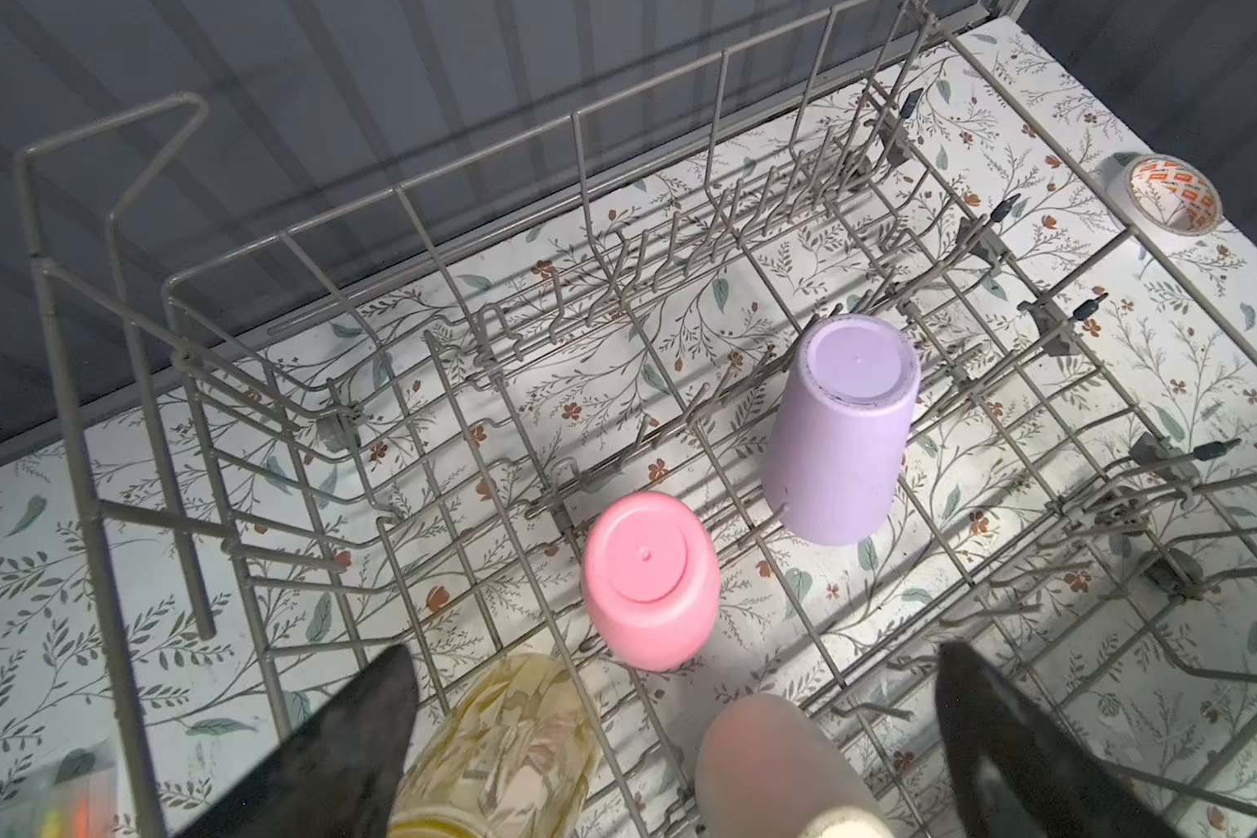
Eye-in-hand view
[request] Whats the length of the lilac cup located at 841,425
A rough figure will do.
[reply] 14 centimeters
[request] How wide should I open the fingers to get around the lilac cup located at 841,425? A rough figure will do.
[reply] 7 centimeters
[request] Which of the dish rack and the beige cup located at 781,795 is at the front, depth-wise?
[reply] the beige cup
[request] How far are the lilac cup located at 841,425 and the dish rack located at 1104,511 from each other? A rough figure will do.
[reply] 27 centimeters
